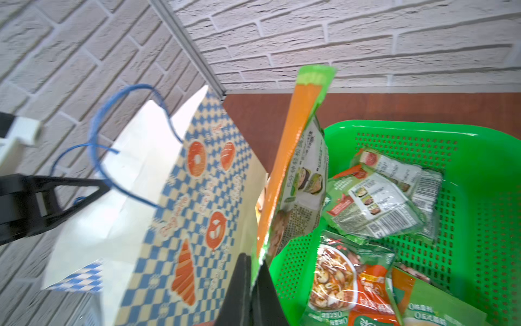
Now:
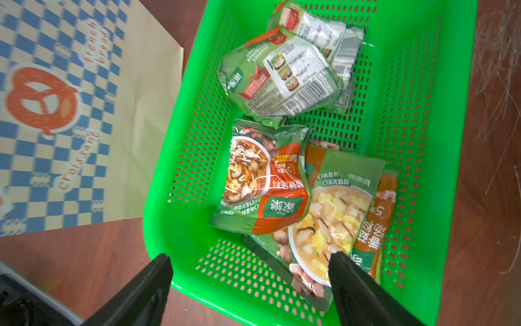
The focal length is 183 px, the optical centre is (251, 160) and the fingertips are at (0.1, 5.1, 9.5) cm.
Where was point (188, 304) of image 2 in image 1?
out of view
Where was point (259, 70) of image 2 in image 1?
[344, 197]
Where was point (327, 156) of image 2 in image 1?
[417, 286]
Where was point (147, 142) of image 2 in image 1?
[245, 248]
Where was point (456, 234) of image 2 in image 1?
out of view
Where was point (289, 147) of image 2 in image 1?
[376, 268]
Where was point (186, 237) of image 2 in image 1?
out of view
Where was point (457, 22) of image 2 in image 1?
out of view
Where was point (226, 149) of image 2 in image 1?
[313, 254]
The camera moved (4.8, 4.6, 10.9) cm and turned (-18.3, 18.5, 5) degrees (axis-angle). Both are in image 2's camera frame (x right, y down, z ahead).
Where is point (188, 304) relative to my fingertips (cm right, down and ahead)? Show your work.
Match in image 1: out of view, so can't triangulate
Estimated depth ≈ 27.1 cm
Right of the camera ≈ -9.4 cm
Down from the camera ≈ 20.0 cm
Offset = (right, down, depth) − fingertips = (-9.4, 20.0, 27.1) − (0.1, 5.1, 9.5) = (-9.5, 14.9, 17.6) cm
Would closing now pinch that exact spot? no
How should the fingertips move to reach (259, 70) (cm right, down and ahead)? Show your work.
Match in image 1: (344, 197)
Lens distortion: small, but non-square pixels can throw off triangulation
Estimated depth ≈ 22.5 cm
Right of the camera ≈ 1.0 cm
Down from the camera ≈ -10.3 cm
Offset = (right, down, depth) − fingertips = (1.0, -10.3, 22.5) − (0.1, 5.1, 9.5) = (0.9, -15.4, 13.0) cm
Would closing now pinch that exact spot? no
